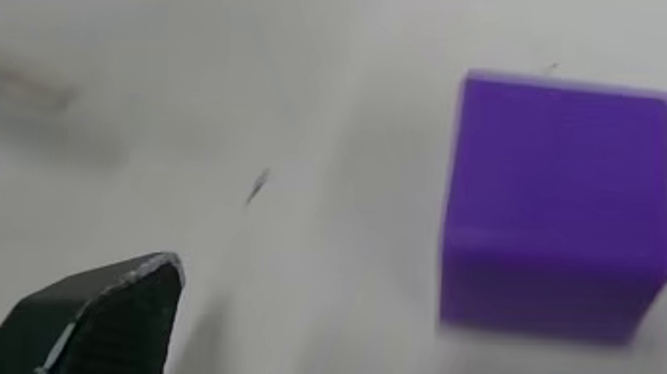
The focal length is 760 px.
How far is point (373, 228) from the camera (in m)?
0.12
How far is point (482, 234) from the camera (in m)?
0.09
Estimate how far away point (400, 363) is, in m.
0.11
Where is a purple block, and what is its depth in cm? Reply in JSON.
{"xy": [558, 205], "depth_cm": 9.3}
